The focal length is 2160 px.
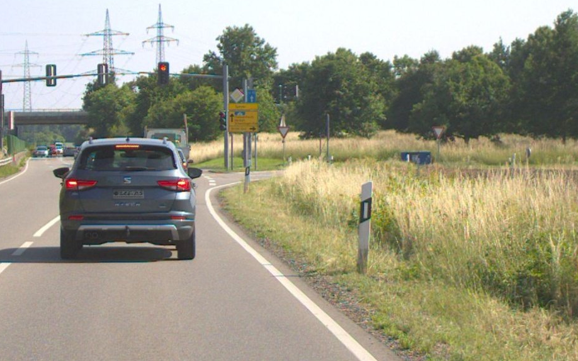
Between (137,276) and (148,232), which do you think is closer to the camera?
(137,276)

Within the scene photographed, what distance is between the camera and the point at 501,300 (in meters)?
20.7

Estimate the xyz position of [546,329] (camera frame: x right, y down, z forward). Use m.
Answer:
(2.22, 1.28, 18.82)

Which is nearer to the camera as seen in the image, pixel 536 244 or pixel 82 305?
pixel 82 305

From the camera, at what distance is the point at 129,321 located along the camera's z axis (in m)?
18.2

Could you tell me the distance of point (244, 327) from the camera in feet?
58.4

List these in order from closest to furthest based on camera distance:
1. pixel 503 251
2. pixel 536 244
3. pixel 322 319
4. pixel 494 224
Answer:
pixel 322 319, pixel 536 244, pixel 503 251, pixel 494 224

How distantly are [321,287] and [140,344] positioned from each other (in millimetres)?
7080

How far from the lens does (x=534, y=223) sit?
76.3 feet

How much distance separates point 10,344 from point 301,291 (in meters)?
6.53

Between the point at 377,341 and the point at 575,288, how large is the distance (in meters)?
4.50

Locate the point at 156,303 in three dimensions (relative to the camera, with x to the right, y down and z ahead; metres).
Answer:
(-1.25, 1.16, 20.35)

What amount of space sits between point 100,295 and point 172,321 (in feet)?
9.61

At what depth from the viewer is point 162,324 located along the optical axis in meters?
18.0

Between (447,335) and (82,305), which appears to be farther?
(82,305)

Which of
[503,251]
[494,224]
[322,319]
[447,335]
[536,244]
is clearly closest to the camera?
[447,335]

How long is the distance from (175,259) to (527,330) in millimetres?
9418

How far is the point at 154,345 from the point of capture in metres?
16.1

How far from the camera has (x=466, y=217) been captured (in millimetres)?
27874

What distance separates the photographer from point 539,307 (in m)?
20.9

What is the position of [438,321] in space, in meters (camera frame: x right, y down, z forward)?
(1.30, 1.21, 18.85)

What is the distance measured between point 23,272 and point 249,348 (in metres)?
9.15

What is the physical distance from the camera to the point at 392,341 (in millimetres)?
16811
